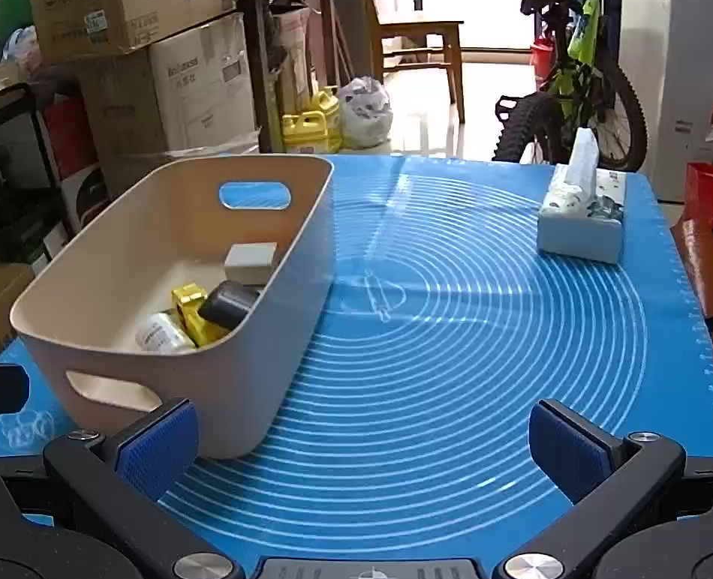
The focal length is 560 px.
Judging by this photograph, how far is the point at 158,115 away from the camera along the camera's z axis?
1.153 m

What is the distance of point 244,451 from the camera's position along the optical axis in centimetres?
38.4

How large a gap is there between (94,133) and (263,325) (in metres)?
1.129

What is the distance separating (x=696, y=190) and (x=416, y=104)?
161.8 centimetres

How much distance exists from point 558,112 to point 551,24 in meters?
0.199

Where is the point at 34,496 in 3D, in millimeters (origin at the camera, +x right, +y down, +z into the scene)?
(-54, 35, 78)

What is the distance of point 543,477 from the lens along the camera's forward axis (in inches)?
14.03

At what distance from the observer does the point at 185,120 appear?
1.225 meters

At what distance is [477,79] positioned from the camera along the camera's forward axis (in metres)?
2.819

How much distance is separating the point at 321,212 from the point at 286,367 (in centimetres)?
13.4

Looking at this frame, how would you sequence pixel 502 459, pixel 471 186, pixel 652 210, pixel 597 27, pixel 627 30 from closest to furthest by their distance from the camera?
pixel 502 459 < pixel 652 210 < pixel 471 186 < pixel 597 27 < pixel 627 30

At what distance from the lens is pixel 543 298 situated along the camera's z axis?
52.0 centimetres

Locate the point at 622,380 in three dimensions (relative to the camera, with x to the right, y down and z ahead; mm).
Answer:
(218, 76, 420)

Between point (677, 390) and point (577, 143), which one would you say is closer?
point (677, 390)

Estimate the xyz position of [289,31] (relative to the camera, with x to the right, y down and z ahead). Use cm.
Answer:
(-22.8, -86.0, 172.2)

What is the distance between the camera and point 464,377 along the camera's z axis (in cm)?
44.4

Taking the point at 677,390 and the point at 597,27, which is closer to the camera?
the point at 677,390

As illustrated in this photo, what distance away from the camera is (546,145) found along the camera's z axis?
998 mm

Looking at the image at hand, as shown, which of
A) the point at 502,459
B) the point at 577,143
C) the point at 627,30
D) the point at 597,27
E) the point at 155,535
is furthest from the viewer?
the point at 627,30

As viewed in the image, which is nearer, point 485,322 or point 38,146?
point 485,322

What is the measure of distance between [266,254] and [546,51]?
6.621 feet

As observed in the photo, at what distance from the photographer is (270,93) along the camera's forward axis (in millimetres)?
1612

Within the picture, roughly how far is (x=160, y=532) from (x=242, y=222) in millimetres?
550
